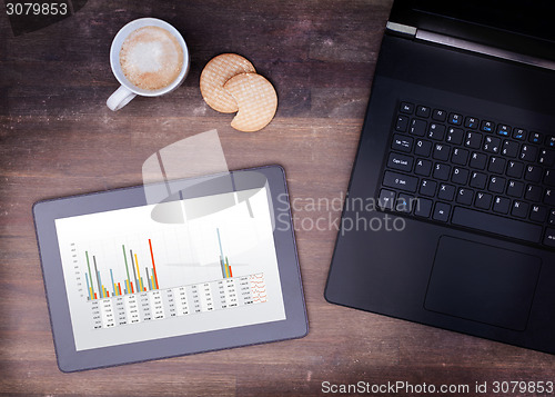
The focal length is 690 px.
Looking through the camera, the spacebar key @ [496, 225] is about 26.8 inches away.
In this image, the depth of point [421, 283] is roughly 27.3 inches.
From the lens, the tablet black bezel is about 27.8 inches away.
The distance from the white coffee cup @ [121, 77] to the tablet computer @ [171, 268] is 7.8 inches.
